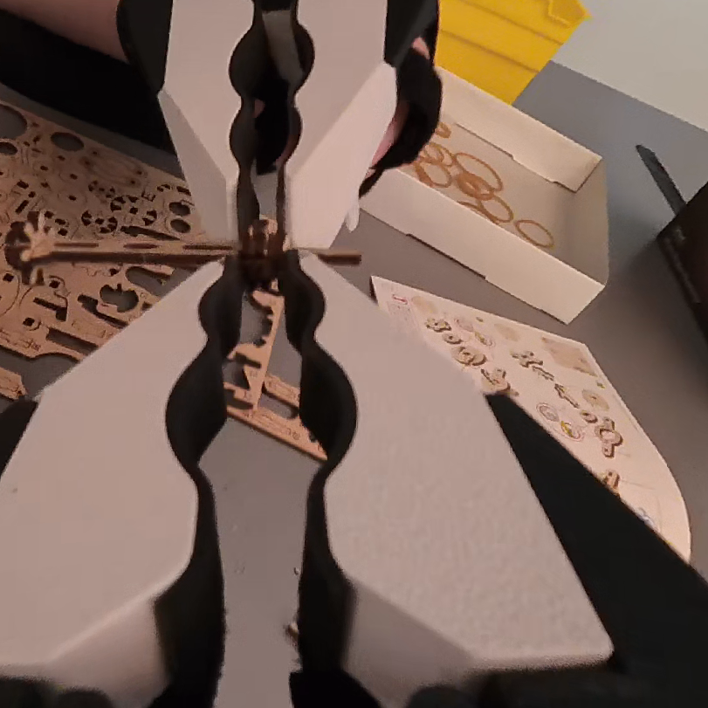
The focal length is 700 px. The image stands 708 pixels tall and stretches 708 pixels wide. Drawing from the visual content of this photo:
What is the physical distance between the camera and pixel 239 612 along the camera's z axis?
229 millimetres

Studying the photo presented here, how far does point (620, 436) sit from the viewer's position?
36.0 cm

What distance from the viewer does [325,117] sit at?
16.8 centimetres

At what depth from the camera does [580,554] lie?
3.08 inches

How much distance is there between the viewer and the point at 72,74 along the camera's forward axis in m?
0.350

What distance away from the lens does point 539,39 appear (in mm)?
543
